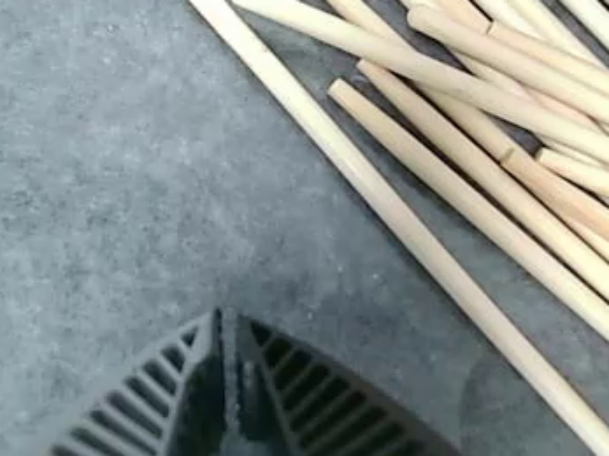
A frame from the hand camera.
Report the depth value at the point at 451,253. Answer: 0.167m
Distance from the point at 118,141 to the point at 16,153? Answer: 0.019m
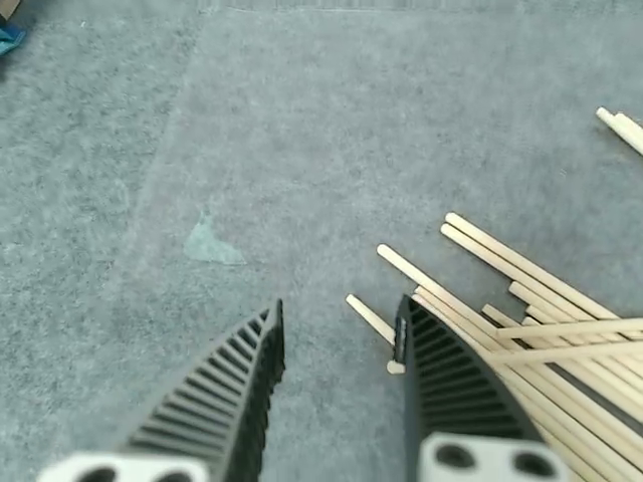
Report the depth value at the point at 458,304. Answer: 0.218m
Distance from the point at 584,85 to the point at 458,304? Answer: 0.157m
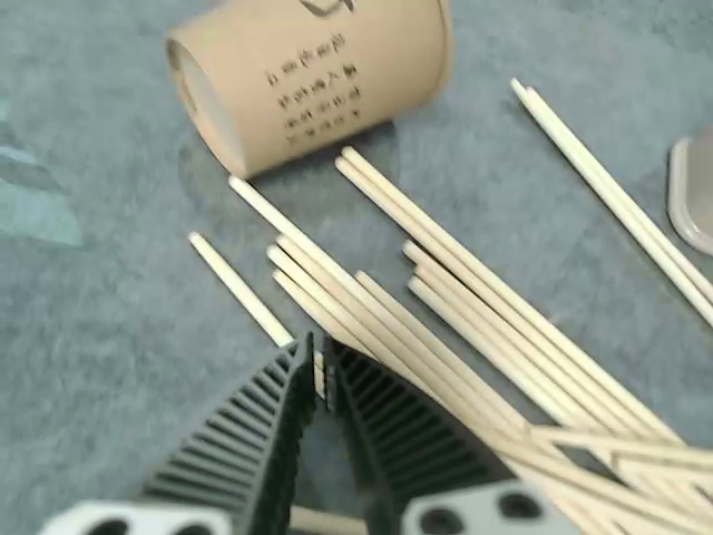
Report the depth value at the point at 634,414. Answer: 0.193m
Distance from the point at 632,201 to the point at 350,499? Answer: 0.187m
